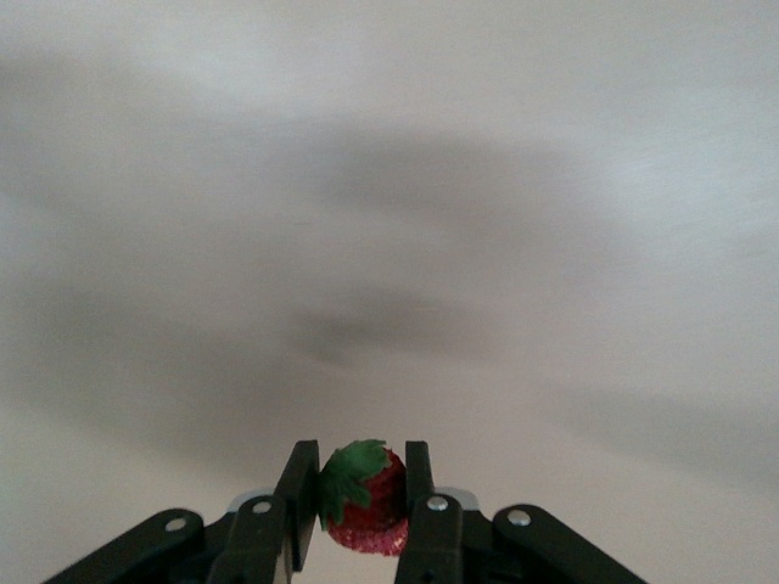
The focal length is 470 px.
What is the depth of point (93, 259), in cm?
34.1
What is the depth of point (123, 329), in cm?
34.9
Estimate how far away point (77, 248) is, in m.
0.343
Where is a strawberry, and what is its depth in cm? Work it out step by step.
Location: (360, 486)
Endpoints: (362, 441), (362, 551)
Size in pixels = 551 − 441 = 110 px
Real size ≈ 3.2 cm
Depth = focal length × real size ÷ size in pixels = 470 × 3.2 ÷ 110 = 13.7 cm
